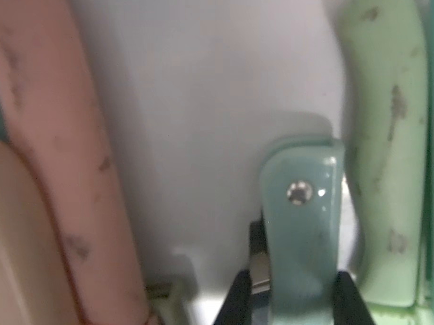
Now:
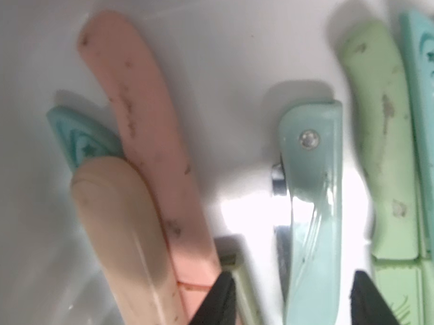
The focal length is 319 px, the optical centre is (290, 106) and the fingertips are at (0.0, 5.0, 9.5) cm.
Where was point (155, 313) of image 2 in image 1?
out of view
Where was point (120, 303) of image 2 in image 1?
out of view
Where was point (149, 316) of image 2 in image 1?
out of view
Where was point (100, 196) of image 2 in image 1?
out of view
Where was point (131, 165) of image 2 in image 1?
[14, 152]
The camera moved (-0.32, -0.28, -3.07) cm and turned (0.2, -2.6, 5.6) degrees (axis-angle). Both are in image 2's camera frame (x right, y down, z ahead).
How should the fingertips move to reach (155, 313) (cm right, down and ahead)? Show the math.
In image 1: out of view, so can't triangulate
Depth ~ 10.4 cm
Right of the camera ~ -4.4 cm
Down from the camera ~ 6.3 cm
From the fingertips = (right, down, depth) - fingertips = (-4.4, 6.3, 10.4) - (0.0, 5.0, 9.5) = (-4.4, 1.3, 0.9) cm
Between the fingers? maybe
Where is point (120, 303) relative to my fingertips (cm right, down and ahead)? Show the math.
In image 1: out of view, so can't triangulate
Depth ~ 10.5 cm
Right of the camera ~ -5.6 cm
Down from the camera ~ 6.1 cm
From the fingertips = (right, down, depth) - fingertips = (-5.6, 6.1, 10.5) - (0.0, 5.0, 9.5) = (-5.6, 1.1, 1.0) cm
Between the fingers? no
